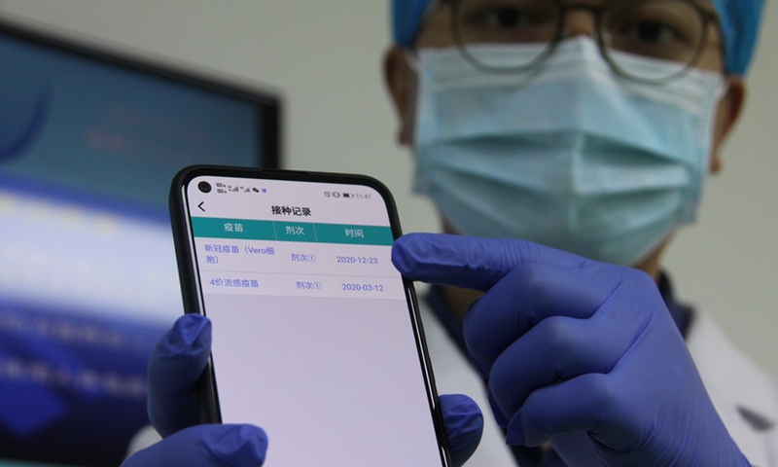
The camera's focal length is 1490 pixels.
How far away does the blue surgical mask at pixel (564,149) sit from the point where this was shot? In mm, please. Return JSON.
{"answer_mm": 724}
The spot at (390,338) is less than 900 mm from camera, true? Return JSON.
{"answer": true}
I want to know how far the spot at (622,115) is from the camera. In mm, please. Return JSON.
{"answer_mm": 726}
